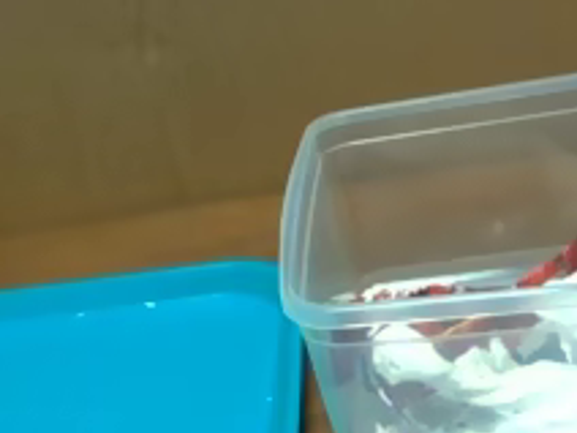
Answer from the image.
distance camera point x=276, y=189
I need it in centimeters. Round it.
Around 64 centimeters.
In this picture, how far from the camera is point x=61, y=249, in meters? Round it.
That's 0.62 meters.
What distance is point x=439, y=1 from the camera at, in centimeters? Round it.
Depth: 57 centimeters.
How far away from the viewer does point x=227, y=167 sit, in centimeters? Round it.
About 63 centimeters from the camera.
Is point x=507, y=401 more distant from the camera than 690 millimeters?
no
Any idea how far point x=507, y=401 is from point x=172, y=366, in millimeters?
200 millimeters or so.
